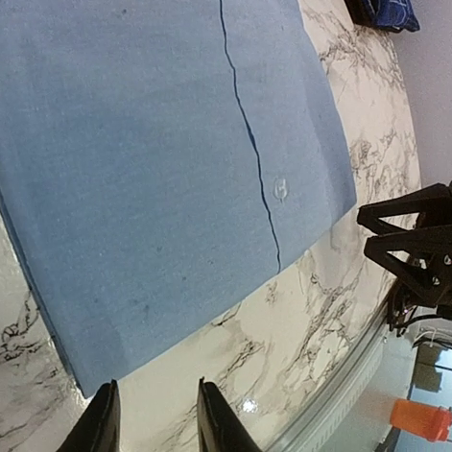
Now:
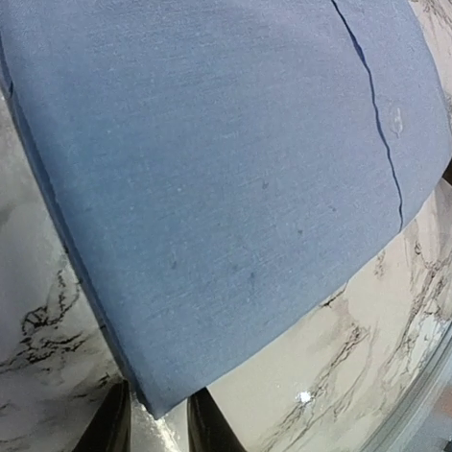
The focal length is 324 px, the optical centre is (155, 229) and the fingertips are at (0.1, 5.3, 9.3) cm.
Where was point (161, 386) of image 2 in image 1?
[89, 374]
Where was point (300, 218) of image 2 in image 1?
[184, 269]
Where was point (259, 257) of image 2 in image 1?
[152, 295]
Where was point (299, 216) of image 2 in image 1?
[184, 268]
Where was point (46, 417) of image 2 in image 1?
[15, 398]
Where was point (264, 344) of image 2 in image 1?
[161, 351]
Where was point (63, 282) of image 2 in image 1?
[28, 308]
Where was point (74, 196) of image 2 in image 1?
[37, 261]
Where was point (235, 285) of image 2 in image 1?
[135, 312]
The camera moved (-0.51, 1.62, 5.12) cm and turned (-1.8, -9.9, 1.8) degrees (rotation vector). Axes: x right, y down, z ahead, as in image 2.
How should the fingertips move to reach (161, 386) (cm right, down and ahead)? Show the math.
Same point in image 1: (89, 374)
Lens distortion: too large to triangulate
Estimated depth ≈ 10.1 cm
Right of the camera ≈ 0.2 cm
Down from the camera ≈ 5.3 cm
Offset = (right, down, depth) - fingertips = (0.2, 5.3, 10.1) - (0.1, 5.3, 9.3) = (0.1, 0.0, 0.8) cm
Between the fingers? maybe
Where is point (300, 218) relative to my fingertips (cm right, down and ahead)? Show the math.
Same point in image 1: (184, 269)
Lens distortion: too large to triangulate
Estimated depth ≈ 11.9 cm
Right of the camera ≈ 5.7 cm
Down from the camera ≈ -0.4 cm
Offset = (right, down, depth) - fingertips = (5.7, -0.4, 11.9) - (0.1, 5.3, 9.3) = (5.6, -5.7, 2.6) cm
Between the fingers? no
